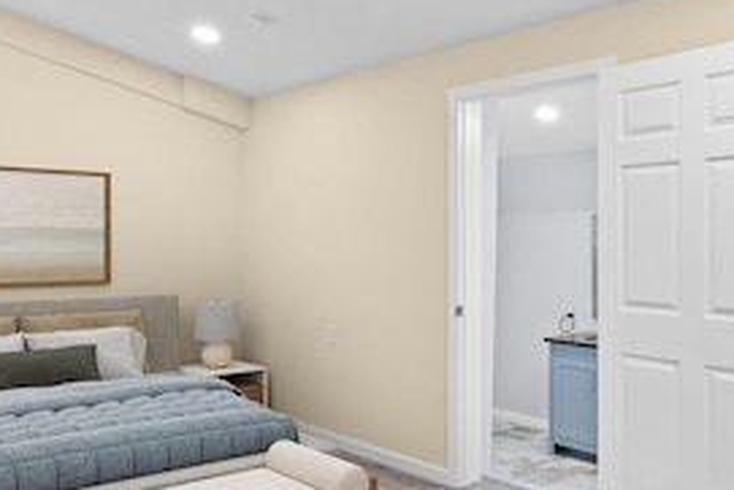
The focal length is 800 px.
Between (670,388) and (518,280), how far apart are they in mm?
2776

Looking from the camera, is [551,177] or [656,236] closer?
[656,236]

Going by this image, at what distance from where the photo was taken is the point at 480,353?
4.54 meters

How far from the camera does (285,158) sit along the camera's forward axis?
5.85 m

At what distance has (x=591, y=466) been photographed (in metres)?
4.77

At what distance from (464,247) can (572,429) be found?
4.88 ft

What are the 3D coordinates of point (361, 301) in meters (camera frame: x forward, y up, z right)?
(5.14, -0.36, -0.01)

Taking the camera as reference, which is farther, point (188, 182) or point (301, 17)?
point (188, 182)

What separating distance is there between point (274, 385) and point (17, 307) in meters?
1.78

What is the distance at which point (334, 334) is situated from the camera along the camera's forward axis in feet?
17.7

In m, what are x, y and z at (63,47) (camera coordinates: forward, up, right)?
(5.53, 1.31, -1.97)

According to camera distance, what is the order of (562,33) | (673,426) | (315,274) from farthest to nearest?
1. (315,274)
2. (562,33)
3. (673,426)

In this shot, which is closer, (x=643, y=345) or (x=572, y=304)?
(x=643, y=345)

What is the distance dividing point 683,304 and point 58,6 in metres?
4.03

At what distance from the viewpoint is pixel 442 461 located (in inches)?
178

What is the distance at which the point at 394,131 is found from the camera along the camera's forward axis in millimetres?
4854

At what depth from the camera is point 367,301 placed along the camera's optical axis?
16.7 feet

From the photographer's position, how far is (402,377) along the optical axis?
4.83 meters

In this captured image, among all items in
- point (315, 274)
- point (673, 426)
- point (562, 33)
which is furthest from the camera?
point (315, 274)

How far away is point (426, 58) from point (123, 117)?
7.70 feet

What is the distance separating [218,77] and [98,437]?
10.0 feet

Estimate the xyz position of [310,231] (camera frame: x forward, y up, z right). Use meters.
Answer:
(5.62, 0.09, -0.37)

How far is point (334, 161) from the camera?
5.36 meters
